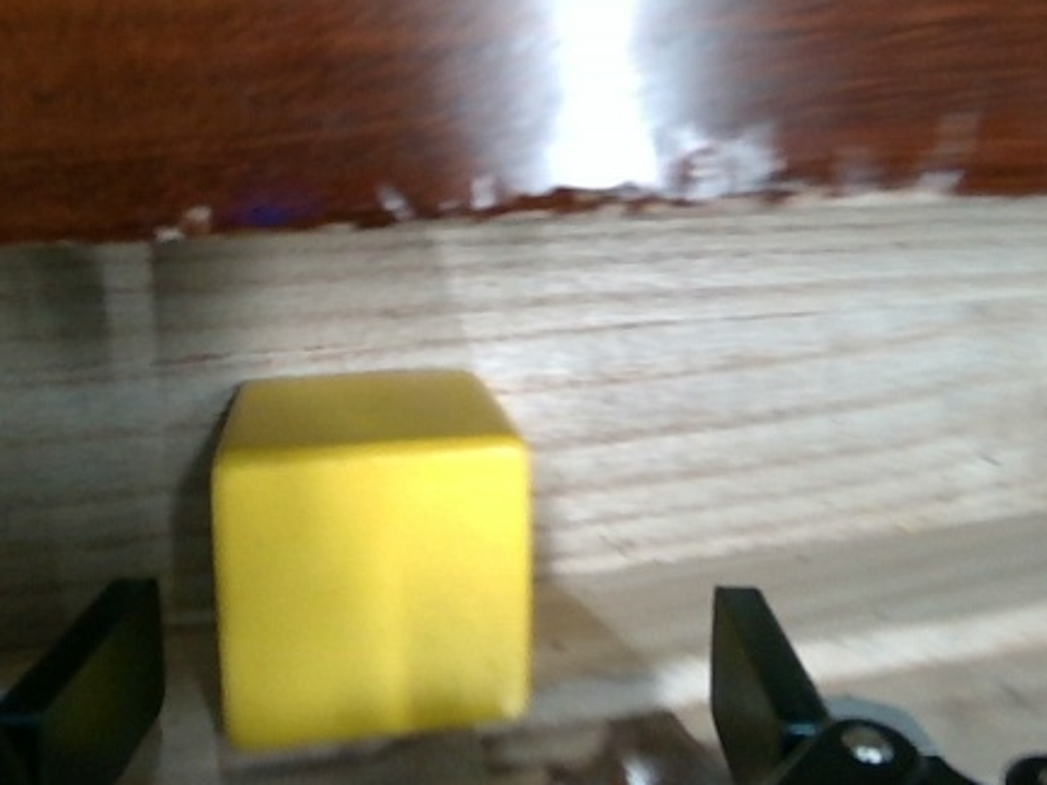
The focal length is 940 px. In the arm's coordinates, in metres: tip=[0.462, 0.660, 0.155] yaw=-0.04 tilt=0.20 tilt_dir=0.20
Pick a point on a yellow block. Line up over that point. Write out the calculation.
Yellow block: pixel (369, 493)
Spot straight below the gripper: (446, 609)
Offset right in the picture ≈ -0.013 m
Offset up in the picture ≈ 0.025 m
Picture right, in the arm's axes = (cos(yaw), sin(yaw)) = (cos(-0.04), sin(-0.04)) = (0.999, -0.040)
Picture up, in the arm's axes = (-sin(yaw), cos(yaw)) = (0.040, 0.999)
Move = offset right × picture right + offset up × picture up = -0.013 × (0.999, -0.040) + 0.025 × (0.040, 0.999) = (-0.012, 0.025) m
New position = tip + move = (0.462, 0.660) + (-0.012, 0.025) = (0.450, 0.685) m
Length of the move = √((-0.012)² + 0.025²) = 0.028 m
Lined up before the move (within 0.02 m)? 0.028 ≥ 0.02, so no
